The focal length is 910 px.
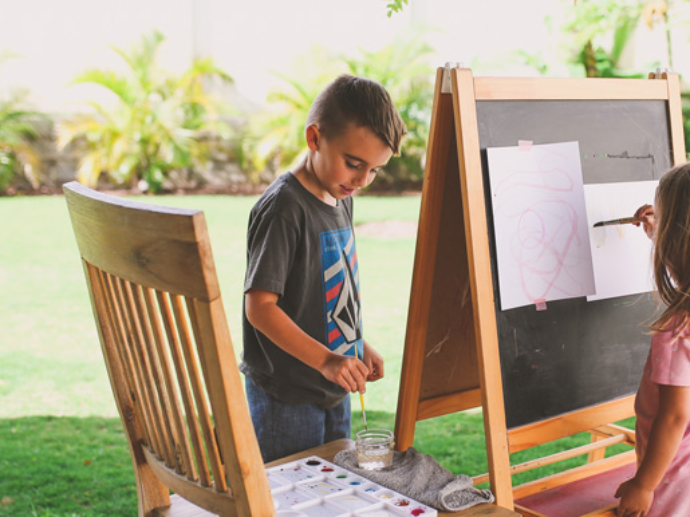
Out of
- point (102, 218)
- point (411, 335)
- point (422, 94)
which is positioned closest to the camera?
point (102, 218)

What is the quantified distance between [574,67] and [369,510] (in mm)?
8842

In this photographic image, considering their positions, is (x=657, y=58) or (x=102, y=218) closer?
(x=102, y=218)

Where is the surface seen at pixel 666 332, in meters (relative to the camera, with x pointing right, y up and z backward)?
(0.68, -0.16, -1.88)

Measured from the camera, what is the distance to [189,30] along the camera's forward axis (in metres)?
13.0

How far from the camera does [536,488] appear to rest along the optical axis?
2.19m

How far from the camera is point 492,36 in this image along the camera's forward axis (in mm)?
12683

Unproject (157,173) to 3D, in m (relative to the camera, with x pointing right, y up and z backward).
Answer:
(-2.39, 1.09, -11.89)

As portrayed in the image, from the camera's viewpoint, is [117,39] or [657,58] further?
[117,39]

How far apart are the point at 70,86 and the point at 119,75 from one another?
0.66 metres

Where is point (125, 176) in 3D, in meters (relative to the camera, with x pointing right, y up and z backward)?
(-2.78, 1.05, -11.84)

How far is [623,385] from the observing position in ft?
7.80

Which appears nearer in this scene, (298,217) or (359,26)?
(298,217)

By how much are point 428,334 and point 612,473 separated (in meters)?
0.67

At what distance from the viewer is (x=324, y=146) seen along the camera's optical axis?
6.83 ft

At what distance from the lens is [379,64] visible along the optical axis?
12.5 meters

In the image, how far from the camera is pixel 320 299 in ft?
7.04

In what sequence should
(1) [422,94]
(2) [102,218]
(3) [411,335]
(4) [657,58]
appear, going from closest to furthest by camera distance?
(2) [102,218]
(3) [411,335]
(4) [657,58]
(1) [422,94]

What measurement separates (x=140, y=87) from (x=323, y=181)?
10.5 metres

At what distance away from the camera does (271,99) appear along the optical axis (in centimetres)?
1223

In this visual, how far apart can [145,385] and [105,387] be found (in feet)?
13.0

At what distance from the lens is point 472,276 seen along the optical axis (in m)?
1.97

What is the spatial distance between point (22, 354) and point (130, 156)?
6.21 metres
